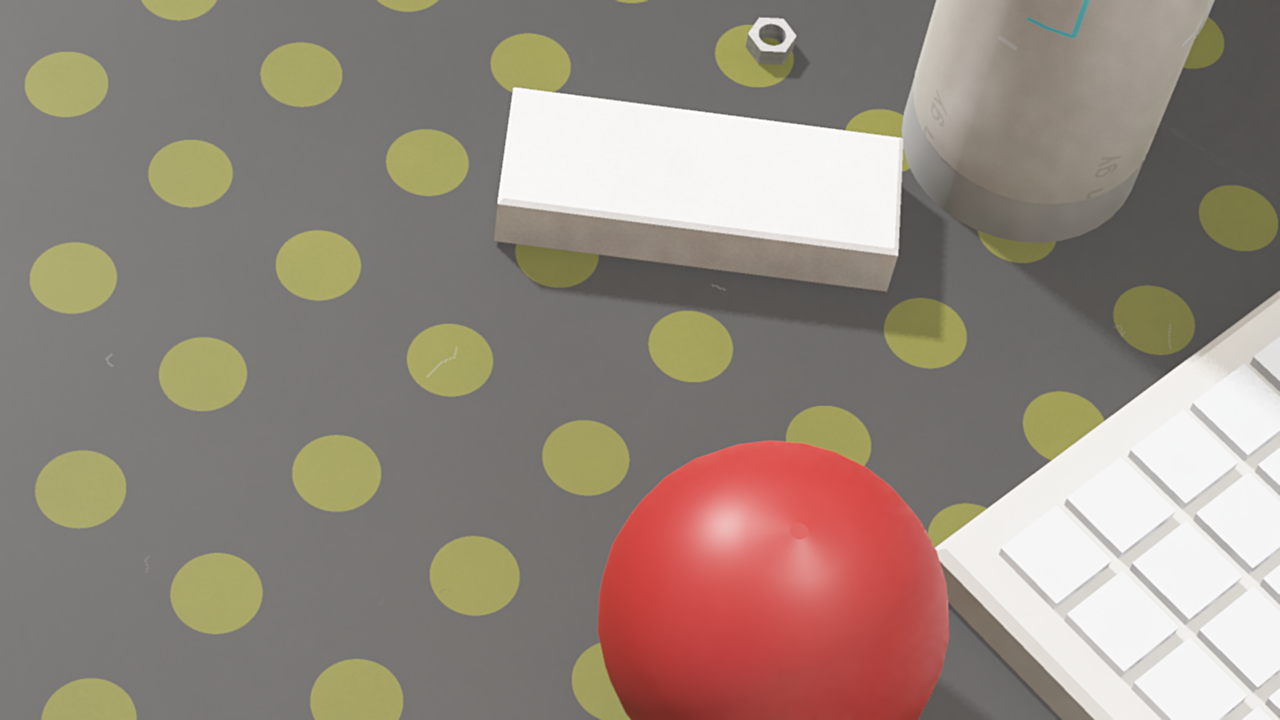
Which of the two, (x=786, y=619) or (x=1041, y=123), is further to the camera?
(x=1041, y=123)

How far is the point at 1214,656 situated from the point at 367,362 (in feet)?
0.607

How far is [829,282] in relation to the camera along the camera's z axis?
0.637 metres

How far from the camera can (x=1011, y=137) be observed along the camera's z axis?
622mm

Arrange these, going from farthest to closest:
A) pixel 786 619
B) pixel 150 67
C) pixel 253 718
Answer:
pixel 150 67 > pixel 253 718 > pixel 786 619

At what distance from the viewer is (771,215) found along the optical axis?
2.060 ft

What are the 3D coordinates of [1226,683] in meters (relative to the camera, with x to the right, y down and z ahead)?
(0.116, 0.064, 0.577)

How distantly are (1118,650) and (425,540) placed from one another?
0.141m

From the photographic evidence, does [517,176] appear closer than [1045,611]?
No

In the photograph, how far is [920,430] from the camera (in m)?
0.621

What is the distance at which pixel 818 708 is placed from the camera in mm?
526

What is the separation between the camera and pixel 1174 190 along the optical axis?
2.175 ft

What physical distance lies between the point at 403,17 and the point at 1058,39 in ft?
0.519

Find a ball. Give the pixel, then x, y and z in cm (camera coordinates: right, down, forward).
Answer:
(773,593), at (2.4, 4.2, 52.3)

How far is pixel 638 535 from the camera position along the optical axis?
0.542 metres

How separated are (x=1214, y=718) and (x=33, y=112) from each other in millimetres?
285

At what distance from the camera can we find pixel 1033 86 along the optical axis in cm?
60.7

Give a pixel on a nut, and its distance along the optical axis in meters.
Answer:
[774,32], 0.673 meters

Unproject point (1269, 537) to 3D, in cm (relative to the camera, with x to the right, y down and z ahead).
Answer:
(12.8, 3.6, 59.6)
